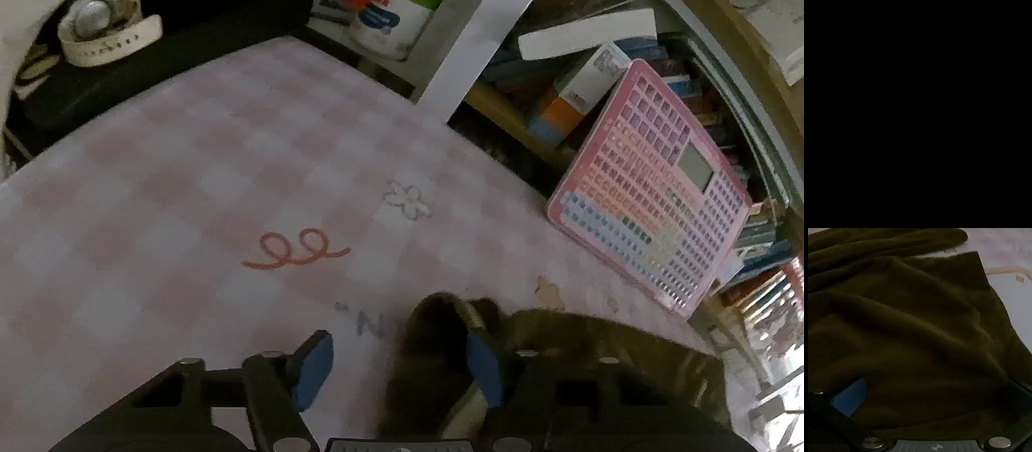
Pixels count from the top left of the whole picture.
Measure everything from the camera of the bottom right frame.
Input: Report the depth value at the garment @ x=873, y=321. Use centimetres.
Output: About 17.3 centimetres
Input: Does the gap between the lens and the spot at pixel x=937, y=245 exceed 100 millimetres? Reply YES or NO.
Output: YES
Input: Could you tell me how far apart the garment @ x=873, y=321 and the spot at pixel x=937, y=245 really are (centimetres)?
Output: About 16.9 centimetres
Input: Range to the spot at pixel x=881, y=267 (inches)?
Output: About 9.3 inches
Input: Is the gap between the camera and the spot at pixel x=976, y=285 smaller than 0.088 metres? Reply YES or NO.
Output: NO
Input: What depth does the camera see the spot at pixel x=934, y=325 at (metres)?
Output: About 0.175 metres
